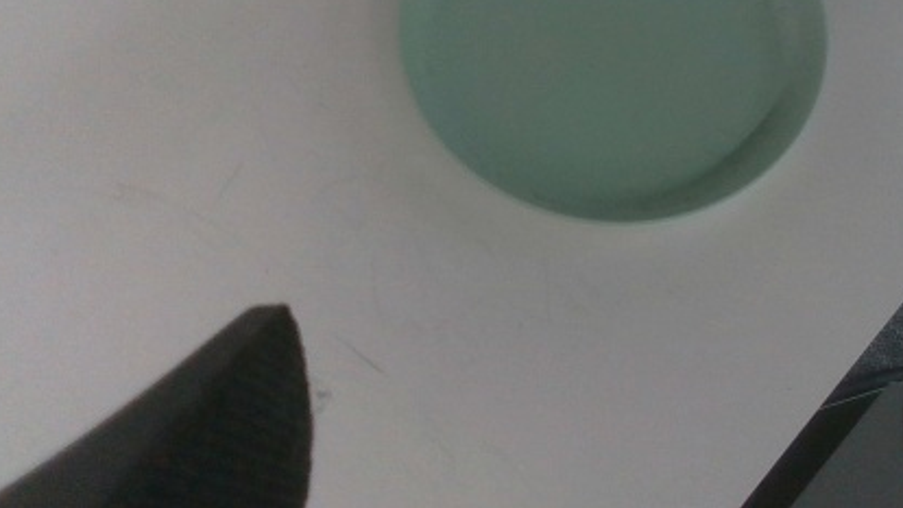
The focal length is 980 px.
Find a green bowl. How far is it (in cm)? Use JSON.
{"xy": [613, 16], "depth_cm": 44.6}
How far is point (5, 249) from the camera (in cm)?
39.4
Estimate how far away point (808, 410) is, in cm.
38.1
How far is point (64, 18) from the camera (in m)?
0.441
